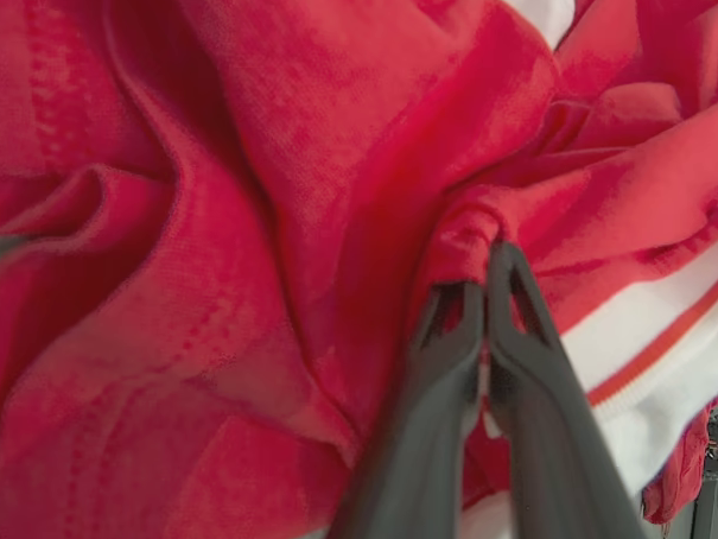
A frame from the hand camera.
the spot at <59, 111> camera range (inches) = 3
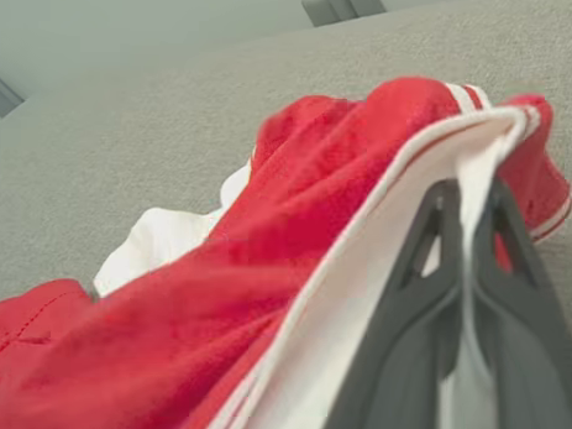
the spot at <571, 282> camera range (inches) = 7
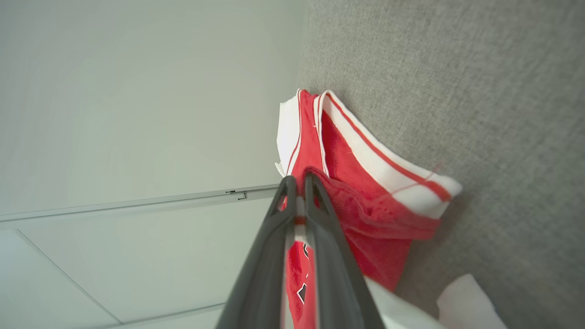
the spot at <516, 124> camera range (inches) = 3
